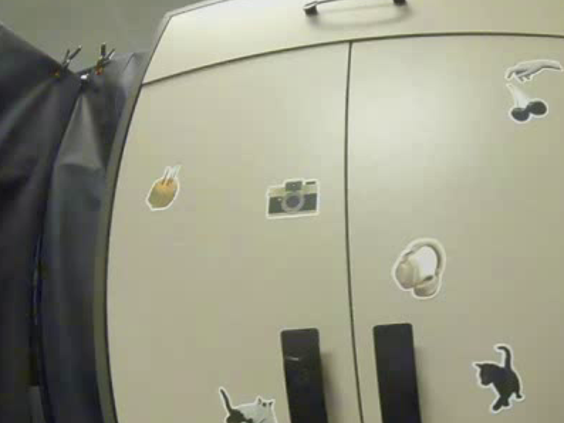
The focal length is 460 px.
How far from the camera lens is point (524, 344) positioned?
0.976 feet

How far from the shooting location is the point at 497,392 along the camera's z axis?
29.0 cm

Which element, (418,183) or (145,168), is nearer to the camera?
(418,183)

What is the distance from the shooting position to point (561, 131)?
0.355m

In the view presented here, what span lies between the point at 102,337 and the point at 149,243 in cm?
11.1

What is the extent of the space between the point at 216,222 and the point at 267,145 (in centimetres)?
9.2

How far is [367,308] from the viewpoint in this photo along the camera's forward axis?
34.7 cm

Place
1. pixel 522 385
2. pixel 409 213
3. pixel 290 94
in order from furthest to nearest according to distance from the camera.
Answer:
pixel 290 94 > pixel 409 213 > pixel 522 385

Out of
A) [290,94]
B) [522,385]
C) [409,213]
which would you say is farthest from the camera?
[290,94]

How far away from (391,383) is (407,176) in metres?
0.196

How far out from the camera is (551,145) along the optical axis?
353 mm

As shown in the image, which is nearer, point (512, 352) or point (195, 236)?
point (512, 352)

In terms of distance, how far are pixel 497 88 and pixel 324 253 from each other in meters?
0.240

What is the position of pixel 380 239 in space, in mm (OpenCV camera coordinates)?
(80, 26, 365)

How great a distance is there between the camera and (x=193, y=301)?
0.397 metres

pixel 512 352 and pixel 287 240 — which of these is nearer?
pixel 512 352

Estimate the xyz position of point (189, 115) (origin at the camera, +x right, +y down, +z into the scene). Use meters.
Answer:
(-0.106, -0.118, 0.481)

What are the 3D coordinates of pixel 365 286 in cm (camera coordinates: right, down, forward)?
(6.7, 6.8, 35.4)

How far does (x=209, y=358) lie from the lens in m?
0.374

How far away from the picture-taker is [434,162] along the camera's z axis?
378mm

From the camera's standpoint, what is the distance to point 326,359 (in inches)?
13.47

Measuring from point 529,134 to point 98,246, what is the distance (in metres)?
0.433

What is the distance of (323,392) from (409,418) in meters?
0.067
